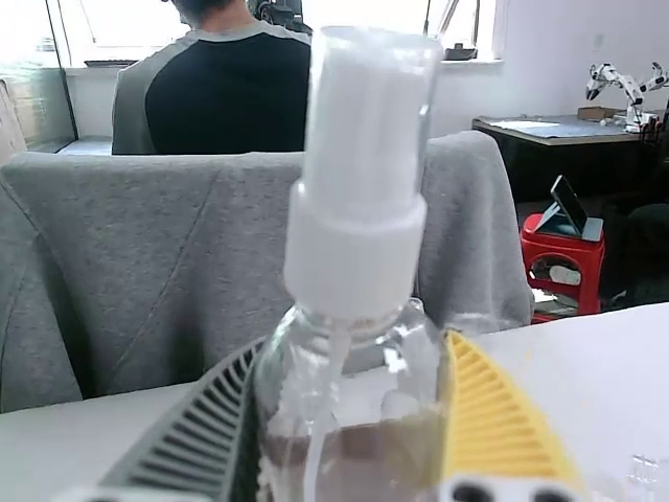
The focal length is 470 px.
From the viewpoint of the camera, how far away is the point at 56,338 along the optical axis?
1.421 ft

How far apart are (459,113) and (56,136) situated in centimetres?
209.8

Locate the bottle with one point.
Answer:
(350, 397)

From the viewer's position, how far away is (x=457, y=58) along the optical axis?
107.97 inches

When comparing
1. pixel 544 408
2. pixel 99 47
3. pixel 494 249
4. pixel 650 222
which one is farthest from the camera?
pixel 99 47

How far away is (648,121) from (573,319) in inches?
76.82

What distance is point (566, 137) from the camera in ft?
6.665

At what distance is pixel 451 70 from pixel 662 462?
272.7cm

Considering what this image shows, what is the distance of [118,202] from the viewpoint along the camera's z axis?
0.403m

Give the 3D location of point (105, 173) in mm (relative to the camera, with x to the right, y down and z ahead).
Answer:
(-192, -67, 397)

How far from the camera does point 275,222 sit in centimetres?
41.4

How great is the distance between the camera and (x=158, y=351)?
459 millimetres

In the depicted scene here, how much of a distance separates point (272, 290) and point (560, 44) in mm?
2912

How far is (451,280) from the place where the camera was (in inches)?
19.18

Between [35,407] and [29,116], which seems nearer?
[35,407]

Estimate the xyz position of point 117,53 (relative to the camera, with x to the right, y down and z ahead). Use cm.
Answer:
(-103.4, -94.7, 225.7)

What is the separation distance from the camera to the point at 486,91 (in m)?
2.776

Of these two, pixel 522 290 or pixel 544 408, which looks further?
pixel 522 290
